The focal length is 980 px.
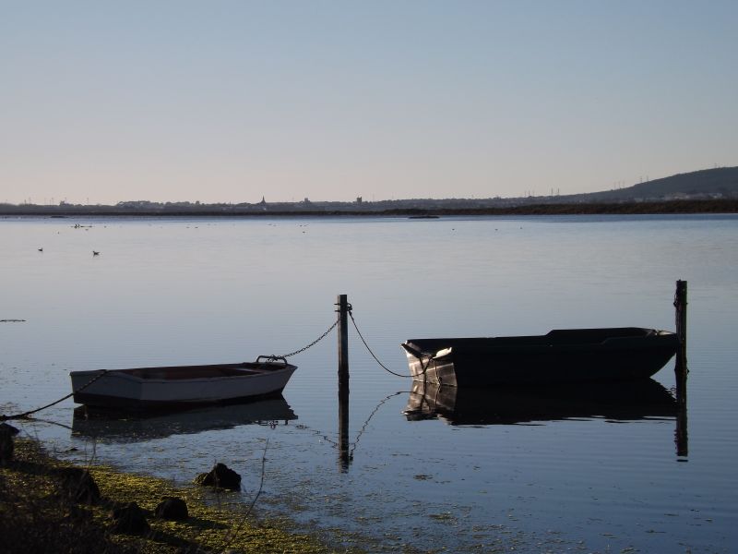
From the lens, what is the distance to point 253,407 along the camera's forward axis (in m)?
20.2

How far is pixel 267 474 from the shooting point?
14570 millimetres

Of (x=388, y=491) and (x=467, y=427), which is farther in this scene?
(x=467, y=427)

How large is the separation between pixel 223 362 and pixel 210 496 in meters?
12.5

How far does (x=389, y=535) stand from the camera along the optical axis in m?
11.5

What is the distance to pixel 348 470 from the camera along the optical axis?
49.0ft

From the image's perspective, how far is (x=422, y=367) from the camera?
74.4ft

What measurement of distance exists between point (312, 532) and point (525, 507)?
297 cm

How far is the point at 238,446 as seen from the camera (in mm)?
16547

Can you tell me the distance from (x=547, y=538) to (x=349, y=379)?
11.2m

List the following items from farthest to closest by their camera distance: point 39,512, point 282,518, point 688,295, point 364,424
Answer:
1. point 688,295
2. point 364,424
3. point 282,518
4. point 39,512

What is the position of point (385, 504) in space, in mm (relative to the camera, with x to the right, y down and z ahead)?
(213, 3004, 12938)

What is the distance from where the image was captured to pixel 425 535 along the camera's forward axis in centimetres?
1155

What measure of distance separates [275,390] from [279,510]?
27.7ft

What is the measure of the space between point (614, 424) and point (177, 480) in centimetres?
860

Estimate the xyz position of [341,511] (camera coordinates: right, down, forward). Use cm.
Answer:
(-35, 302, 1259)

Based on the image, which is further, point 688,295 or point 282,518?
point 688,295

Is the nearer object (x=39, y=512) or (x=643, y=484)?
(x=39, y=512)

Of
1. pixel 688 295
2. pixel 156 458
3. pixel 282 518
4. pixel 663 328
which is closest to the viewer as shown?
pixel 282 518

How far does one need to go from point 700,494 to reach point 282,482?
584 centimetres

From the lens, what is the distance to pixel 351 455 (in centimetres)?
1596

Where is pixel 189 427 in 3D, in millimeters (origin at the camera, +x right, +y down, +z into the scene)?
(-3323, 2794, 18141)

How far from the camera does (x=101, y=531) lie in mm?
8312
